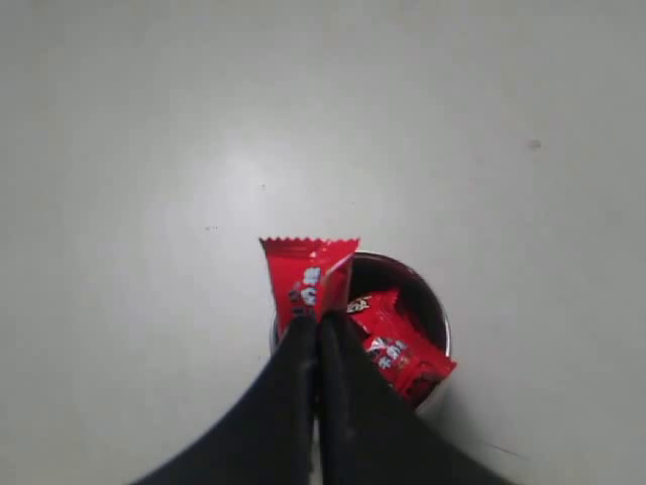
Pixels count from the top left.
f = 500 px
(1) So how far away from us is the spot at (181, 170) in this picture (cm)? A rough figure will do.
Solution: The depth is 33 centimetres.
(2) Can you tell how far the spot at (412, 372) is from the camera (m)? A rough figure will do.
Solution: That's 0.16 metres.
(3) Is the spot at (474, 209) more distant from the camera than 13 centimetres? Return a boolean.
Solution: true
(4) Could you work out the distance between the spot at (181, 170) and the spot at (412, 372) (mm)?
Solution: roughly 221 millimetres
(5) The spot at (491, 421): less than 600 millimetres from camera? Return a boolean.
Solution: true
